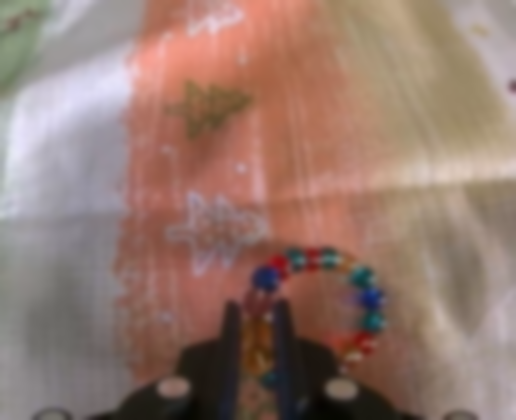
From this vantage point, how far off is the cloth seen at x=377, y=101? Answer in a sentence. The cloth seen at x=377, y=101 is at a depth of 196 millimeters.
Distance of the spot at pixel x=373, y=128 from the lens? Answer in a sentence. The camera is separated from the spot at pixel x=373, y=128 by 188 millimeters.
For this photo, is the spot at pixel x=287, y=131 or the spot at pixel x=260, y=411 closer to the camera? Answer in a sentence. Of the spot at pixel x=287, y=131 and the spot at pixel x=260, y=411, nearest the camera position is the spot at pixel x=260, y=411.
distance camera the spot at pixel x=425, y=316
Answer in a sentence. In camera coordinates, the spot at pixel x=425, y=316 has a depth of 152 millimeters.
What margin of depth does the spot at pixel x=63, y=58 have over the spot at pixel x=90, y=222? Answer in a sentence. The spot at pixel x=63, y=58 is farther from the camera than the spot at pixel x=90, y=222 by 40 millimeters.
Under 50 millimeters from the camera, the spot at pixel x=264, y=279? No
